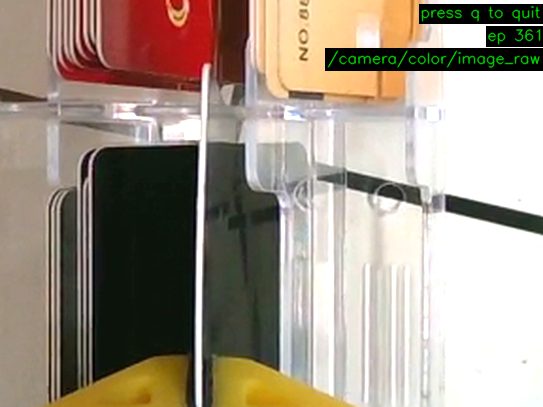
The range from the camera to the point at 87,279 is 111 mm.
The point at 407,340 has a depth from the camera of 171 mm.
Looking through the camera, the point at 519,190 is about 164 mm away.
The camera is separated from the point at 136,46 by 108 mm.
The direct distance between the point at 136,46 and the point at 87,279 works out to 36 mm.
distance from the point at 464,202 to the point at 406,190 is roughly 12 mm
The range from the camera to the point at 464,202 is 167 mm.
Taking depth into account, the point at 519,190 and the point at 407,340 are 40 mm apart.
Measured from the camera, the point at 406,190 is 168 mm away.
